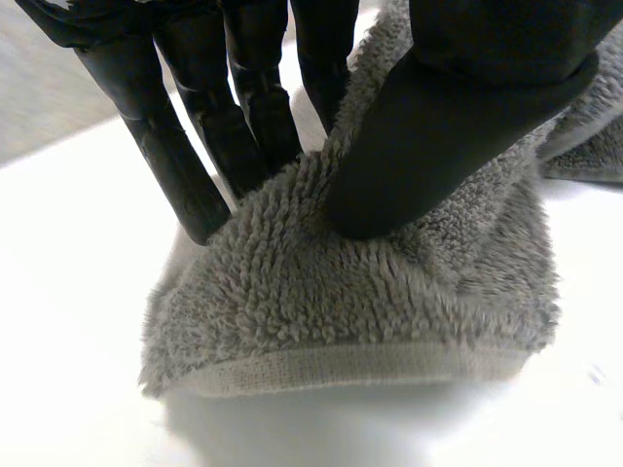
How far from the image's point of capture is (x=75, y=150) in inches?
20.01

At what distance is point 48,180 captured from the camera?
45.1 cm

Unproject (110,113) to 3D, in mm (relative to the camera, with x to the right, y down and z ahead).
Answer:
(-315, -193, 591)

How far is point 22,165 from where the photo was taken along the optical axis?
0.502 m

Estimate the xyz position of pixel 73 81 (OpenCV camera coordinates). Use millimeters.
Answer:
(-346, -226, 549)

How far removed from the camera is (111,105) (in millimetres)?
588

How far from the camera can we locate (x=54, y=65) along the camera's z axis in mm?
530

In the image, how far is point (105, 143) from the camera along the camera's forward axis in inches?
19.88

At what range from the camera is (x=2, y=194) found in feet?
1.449

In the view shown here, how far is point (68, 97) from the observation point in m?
0.553

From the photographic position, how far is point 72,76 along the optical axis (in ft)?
1.791

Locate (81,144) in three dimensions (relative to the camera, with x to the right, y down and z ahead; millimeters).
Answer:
(-318, -127, 522)
